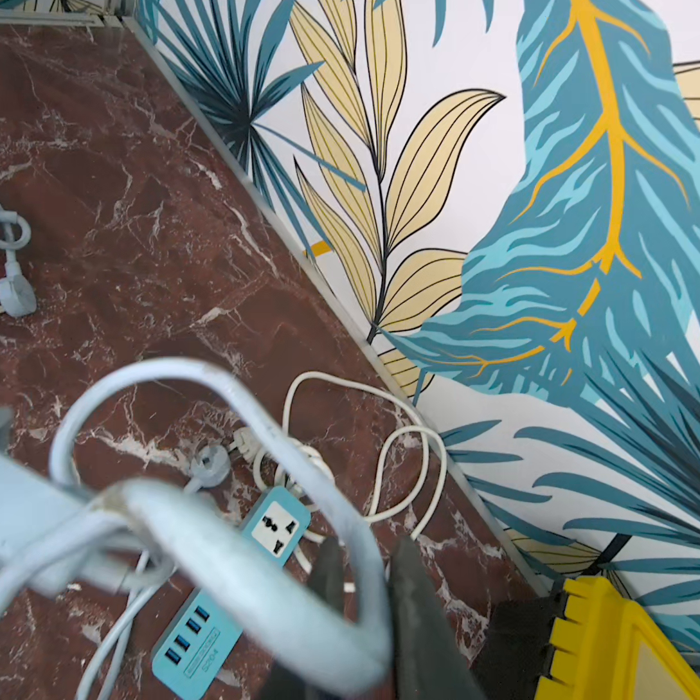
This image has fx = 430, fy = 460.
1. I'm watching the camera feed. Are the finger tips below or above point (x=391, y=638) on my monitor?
Above
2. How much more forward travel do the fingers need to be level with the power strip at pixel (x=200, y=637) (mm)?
Roughly 141 millimeters
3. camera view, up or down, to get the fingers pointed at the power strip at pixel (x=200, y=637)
Down
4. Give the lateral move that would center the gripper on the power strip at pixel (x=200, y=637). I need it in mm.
Left by 135 millimeters
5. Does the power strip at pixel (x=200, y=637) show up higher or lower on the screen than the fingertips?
Lower
